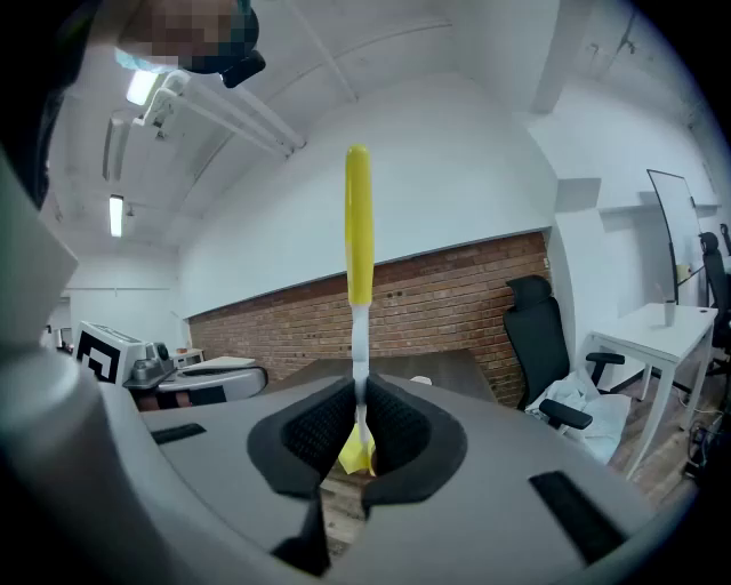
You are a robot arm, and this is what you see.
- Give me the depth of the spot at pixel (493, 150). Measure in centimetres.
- 78.2 cm
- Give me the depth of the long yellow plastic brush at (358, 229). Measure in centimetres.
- 8.9 cm
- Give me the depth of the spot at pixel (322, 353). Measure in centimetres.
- 139.5 cm
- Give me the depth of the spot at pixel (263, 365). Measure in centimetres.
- 170.3 cm
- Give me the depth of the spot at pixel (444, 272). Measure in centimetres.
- 106.0 cm
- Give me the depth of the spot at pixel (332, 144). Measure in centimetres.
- 121.7 cm
